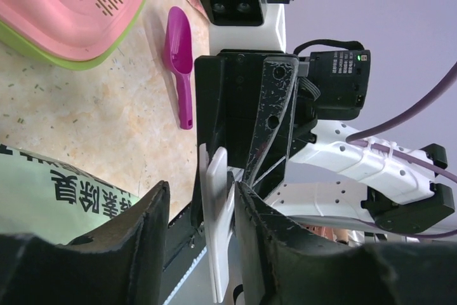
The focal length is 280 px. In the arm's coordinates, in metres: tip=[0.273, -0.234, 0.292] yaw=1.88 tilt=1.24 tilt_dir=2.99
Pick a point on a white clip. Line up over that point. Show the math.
White clip: pixel (218, 203)
Going straight down, the gripper lands at: (93, 188)
Offset right in the picture ≈ 0.015 m
Offset up in the picture ≈ -0.008 m
Picture right, in the arm's axes = (cos(yaw), sin(yaw)) = (cos(1.88), sin(1.88)) = (-0.304, 0.953)
Picture up, in the arm's axes = (-sin(yaw), cos(yaw)) = (-0.953, -0.304)
Move = offset right · picture right + offset up · picture up = 0.015 · (-0.304, 0.953) + (-0.008) · (-0.953, -0.304) = (0.003, 0.017) m
Target = tip + move = (0.273, -0.234) + (0.003, 0.017) = (0.276, -0.217) m
Distance to move = √(0.003² + 0.017²) = 0.017 m
Lined up before the move (within 0.02 m)? 0.017 < 0.02, so yes
